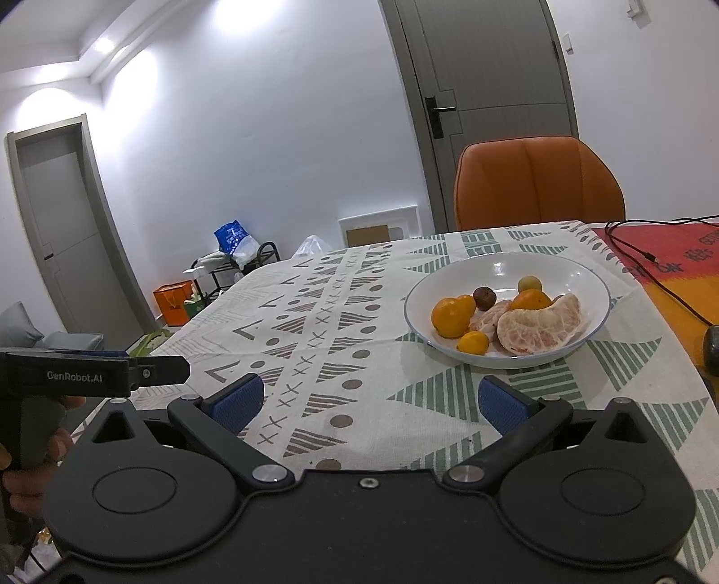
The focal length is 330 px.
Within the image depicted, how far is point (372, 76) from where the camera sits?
4.922 feet

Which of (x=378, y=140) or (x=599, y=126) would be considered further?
(x=378, y=140)

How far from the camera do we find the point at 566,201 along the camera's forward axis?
75.4 cm

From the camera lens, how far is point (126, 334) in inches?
90.06

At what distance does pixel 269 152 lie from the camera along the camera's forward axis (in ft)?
5.937

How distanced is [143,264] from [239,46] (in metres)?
1.911

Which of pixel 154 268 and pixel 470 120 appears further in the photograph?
pixel 154 268

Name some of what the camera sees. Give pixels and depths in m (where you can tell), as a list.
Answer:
- whole orange (452, 315): 0.306 m
- bowl (496, 272): 0.382 m
- peeled segment (539, 324): 0.258 m
- cable (647, 256)
- small fruit (473, 344): 0.275 m

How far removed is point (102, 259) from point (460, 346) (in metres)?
2.942

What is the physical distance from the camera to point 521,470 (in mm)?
54

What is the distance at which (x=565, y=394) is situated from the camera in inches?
8.75

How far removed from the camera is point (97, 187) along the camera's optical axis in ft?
6.204

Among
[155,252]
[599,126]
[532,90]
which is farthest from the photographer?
[155,252]

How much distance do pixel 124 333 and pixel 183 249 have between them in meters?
0.939

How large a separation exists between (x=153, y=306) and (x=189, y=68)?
195.7 centimetres

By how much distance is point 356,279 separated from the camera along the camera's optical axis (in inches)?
19.53

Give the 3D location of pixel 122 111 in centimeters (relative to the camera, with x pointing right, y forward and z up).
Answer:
(-196.2, 180.2, 147.2)

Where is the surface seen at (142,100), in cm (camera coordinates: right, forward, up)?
(-168.9, 174.1, 146.0)
